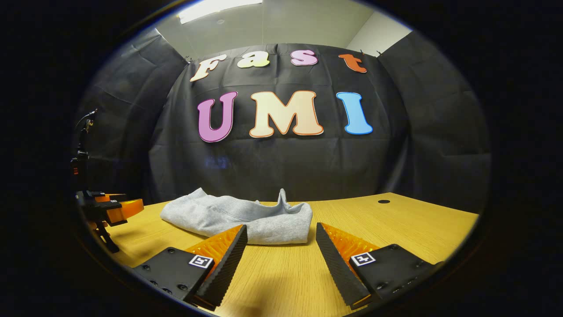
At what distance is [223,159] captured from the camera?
0.719 metres

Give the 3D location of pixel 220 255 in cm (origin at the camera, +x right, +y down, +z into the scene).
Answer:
(-4.7, 8.1, 7.8)

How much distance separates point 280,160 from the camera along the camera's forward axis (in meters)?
0.677

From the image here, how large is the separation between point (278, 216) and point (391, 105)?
946mm

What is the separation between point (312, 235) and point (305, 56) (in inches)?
44.67

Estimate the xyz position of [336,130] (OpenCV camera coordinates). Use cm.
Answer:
(27.0, -17.8, 65.4)

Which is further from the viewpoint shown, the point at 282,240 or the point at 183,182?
the point at 183,182

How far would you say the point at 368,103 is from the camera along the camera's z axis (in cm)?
63.9

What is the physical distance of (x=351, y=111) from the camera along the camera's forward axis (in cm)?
64.9

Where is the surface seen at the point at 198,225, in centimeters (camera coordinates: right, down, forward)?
(-20.2, 17.1, 26.2)

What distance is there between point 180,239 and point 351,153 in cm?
77.3

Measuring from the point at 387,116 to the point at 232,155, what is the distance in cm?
92.4

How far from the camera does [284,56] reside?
2.349 feet

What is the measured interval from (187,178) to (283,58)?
1.105m

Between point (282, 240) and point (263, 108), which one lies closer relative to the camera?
point (282, 240)

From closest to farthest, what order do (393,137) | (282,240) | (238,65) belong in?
(282,240), (393,137), (238,65)

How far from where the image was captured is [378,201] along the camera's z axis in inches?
19.63

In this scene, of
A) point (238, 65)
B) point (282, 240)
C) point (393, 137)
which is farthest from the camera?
point (238, 65)

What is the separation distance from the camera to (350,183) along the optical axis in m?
0.643

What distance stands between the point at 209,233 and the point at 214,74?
105.6 centimetres

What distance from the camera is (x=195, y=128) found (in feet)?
2.391

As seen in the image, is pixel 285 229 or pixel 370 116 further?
pixel 370 116

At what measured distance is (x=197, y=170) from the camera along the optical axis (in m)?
0.736
